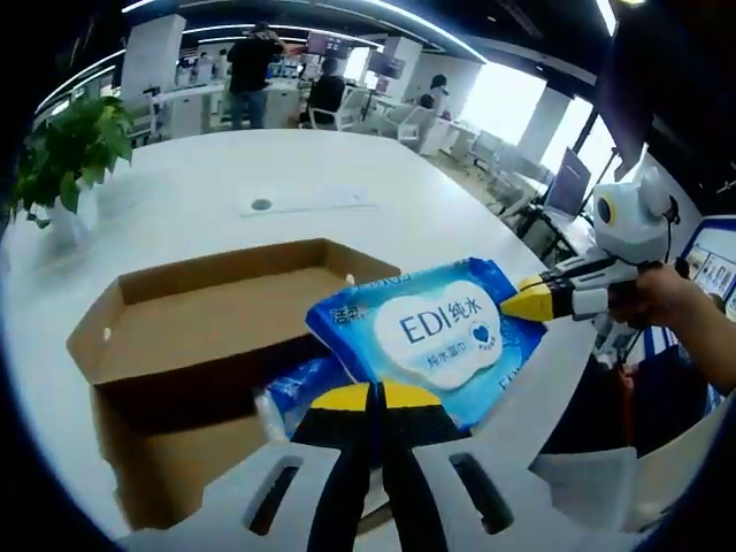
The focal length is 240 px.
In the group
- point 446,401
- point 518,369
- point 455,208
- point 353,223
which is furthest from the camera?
point 455,208

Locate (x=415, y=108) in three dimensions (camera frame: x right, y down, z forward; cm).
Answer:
(45.4, -194.3, 235.2)

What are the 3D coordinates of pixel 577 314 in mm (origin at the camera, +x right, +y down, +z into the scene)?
(158, 32, 141)

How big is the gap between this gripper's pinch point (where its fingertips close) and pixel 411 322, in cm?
4.0

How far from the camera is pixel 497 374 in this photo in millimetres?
148

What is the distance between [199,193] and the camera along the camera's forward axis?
1.280 ft

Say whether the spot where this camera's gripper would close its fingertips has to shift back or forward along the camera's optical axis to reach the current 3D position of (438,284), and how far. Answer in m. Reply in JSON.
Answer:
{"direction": "forward", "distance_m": 0.058}

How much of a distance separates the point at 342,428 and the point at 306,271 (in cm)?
26.2

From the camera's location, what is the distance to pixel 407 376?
122 millimetres

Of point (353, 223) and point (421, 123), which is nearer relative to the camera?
point (353, 223)

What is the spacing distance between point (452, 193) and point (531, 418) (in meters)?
0.678

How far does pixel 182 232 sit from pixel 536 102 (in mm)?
5329

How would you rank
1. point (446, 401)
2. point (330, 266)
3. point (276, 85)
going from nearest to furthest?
1. point (446, 401)
2. point (330, 266)
3. point (276, 85)

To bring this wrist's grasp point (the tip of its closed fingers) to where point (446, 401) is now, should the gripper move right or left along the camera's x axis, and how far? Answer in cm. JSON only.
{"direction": "right", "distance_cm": 4.3}

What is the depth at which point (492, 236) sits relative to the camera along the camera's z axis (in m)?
0.610

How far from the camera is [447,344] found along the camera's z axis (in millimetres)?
149

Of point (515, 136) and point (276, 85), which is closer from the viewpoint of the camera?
point (276, 85)

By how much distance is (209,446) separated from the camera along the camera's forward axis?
14.4 cm

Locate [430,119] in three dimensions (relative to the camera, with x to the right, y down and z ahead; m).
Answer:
(0.720, -2.082, 2.731)

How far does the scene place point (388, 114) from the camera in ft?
8.439

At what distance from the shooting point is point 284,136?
2.413ft

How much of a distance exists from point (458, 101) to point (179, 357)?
19.105ft

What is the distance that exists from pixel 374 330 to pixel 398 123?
302.9 centimetres

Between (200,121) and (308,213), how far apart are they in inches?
111.88

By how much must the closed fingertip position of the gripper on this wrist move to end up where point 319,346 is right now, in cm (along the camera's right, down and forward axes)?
(-4.7, 1.1, 7.2)

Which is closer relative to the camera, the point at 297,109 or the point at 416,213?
the point at 416,213

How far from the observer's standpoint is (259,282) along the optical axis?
0.275 meters
